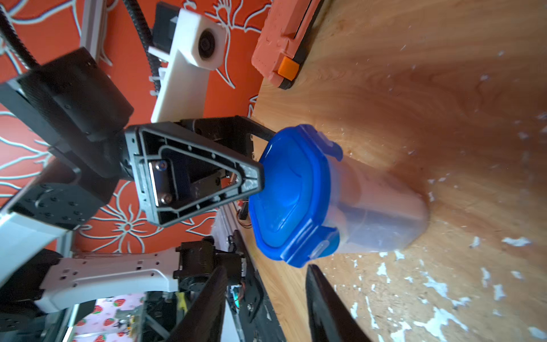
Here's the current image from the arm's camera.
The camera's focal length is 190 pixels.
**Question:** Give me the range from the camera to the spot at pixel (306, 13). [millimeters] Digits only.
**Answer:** 363

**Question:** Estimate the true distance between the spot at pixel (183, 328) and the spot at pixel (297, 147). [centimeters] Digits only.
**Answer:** 10

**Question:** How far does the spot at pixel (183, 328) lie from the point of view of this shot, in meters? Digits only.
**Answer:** 0.06

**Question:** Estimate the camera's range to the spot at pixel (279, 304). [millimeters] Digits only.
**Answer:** 323

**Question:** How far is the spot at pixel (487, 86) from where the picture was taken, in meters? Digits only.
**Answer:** 0.16

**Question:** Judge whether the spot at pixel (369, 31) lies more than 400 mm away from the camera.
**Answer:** no

